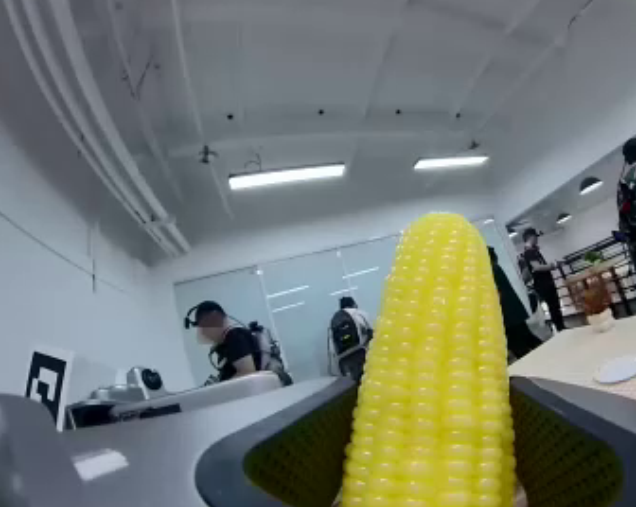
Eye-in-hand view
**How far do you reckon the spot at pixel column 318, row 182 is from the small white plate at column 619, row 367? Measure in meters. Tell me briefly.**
About 3.95 m, straight-line.

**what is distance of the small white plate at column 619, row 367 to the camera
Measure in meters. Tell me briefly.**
The depth is 0.43 m.

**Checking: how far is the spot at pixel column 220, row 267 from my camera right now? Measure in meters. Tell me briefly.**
I'd estimate 3.62 m.

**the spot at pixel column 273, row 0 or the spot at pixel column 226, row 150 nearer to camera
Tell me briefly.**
The spot at pixel column 273, row 0 is closest.

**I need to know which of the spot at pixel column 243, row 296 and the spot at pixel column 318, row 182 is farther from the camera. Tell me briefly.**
The more distant is the spot at pixel column 318, row 182.

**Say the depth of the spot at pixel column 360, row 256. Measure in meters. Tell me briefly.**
It's 3.84 m away.

